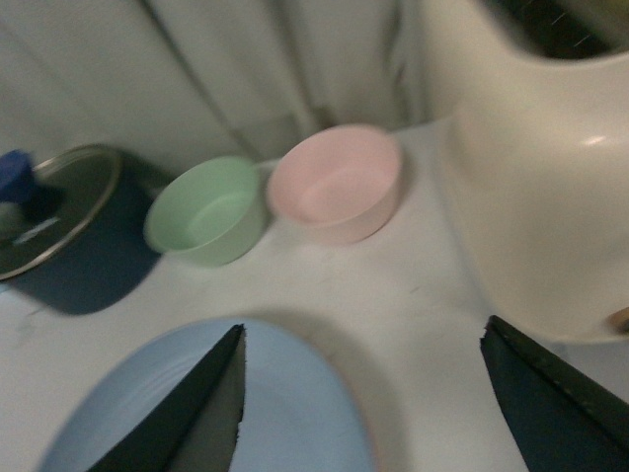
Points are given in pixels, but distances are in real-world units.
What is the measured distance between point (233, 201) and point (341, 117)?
13.4 centimetres

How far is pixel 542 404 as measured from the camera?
77 millimetres

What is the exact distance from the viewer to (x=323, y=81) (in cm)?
35.8

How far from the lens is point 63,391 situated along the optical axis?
326 mm

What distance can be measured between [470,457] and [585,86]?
0.186 m

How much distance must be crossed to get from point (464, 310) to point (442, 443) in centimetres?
8.2

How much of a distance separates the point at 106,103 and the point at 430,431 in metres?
0.386

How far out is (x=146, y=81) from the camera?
35.4 centimetres

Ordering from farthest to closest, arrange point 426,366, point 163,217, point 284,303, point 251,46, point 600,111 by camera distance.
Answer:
point 163,217 > point 251,46 > point 284,303 > point 426,366 > point 600,111

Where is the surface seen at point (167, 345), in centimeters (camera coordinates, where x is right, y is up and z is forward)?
(-11.5, -8.5, 30.4)

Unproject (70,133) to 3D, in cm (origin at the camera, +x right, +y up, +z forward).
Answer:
(-25.0, 10.5, 40.1)

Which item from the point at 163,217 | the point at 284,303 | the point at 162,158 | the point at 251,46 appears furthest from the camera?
the point at 162,158

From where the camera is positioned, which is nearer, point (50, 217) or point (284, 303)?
point (284, 303)

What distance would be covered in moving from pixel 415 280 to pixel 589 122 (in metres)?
0.166

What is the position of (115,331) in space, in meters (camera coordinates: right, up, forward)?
(-0.176, -0.084, 0.344)

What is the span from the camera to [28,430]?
0.316 meters

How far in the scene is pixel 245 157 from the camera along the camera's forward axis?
0.424 m

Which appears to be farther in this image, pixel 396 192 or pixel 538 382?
pixel 396 192

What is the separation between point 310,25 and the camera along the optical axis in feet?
1.031

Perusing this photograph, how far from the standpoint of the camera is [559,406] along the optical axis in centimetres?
7.2

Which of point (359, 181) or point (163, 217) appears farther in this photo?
point (163, 217)

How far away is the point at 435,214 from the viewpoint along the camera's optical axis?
12.01 inches

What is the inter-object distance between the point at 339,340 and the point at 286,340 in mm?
36
